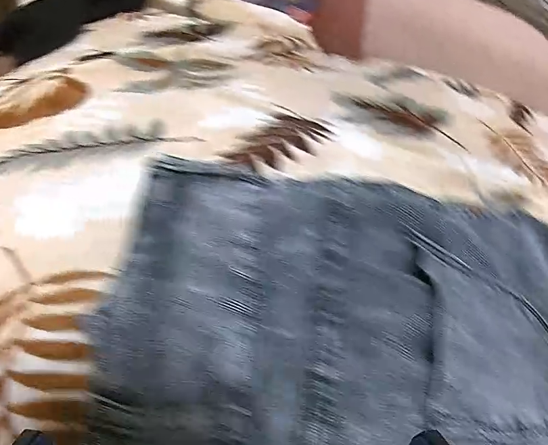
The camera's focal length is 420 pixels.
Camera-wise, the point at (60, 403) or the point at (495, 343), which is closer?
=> The point at (60, 403) is in front.
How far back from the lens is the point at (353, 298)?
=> Depth: 18.6 cm.
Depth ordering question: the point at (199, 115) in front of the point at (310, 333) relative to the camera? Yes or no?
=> No
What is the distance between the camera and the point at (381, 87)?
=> It's roughly 53.1 cm from the lens.
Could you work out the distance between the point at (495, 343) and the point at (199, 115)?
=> About 30.8 cm, straight-line.
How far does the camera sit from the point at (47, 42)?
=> Roughly 56.7 cm from the viewpoint.
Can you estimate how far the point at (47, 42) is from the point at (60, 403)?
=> Straight line: 62.3 cm.
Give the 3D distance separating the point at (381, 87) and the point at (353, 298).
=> approx 42.4 cm
